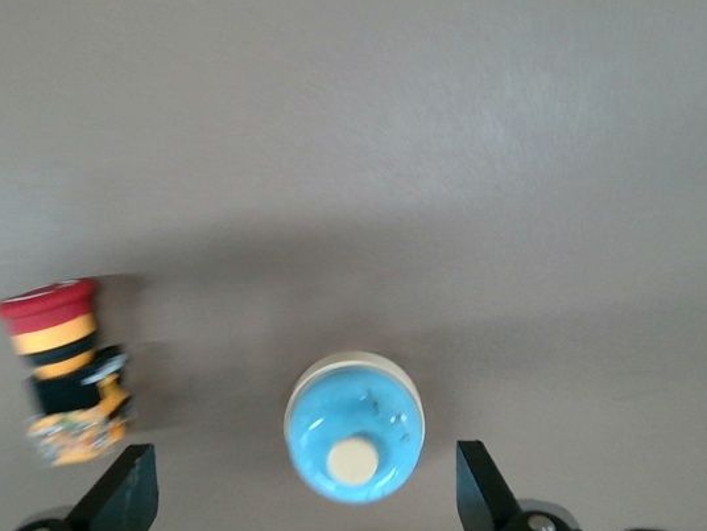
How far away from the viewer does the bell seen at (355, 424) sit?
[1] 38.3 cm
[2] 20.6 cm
[2]
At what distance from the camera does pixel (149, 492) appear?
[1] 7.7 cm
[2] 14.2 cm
[2]
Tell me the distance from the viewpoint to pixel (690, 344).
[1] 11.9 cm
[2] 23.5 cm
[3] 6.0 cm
[2]
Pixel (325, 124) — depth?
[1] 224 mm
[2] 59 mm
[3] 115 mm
[1]
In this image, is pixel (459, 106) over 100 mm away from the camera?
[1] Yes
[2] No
[1]
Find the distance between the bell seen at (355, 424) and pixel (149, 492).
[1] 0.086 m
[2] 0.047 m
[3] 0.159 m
[1]
